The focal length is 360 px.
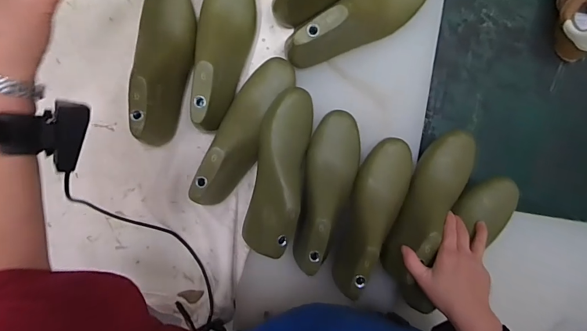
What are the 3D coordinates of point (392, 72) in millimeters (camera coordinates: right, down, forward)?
(148, -139, 540)

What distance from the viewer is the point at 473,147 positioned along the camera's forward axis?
1.722ft

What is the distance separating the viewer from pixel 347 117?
51.9 centimetres

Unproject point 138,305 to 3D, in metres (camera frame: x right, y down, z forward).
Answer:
(-0.142, 0.127, 0.330)

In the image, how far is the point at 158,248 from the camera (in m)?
0.548

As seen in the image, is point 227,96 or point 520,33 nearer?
point 227,96

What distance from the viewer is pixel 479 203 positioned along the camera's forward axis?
20.86 inches

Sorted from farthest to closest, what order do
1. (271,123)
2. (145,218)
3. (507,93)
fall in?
(507,93) → (145,218) → (271,123)

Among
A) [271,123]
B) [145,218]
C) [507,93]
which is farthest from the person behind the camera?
[507,93]

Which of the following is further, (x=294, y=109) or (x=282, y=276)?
(x=282, y=276)

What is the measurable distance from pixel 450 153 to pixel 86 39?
55.7 cm

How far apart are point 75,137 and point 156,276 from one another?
0.273 meters

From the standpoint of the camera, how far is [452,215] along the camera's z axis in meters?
0.505

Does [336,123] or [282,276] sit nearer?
[336,123]

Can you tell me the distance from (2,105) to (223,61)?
25.1cm

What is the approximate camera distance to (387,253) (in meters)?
0.541

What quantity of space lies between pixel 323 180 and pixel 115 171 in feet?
1.027

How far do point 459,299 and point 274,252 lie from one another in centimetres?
23.4

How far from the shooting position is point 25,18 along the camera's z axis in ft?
0.980

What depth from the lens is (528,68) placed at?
60.7 cm

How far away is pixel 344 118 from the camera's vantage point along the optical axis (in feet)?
1.697

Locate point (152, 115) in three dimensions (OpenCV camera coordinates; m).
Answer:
(-0.188, -0.067, 0.483)

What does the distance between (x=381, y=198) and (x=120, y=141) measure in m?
0.394
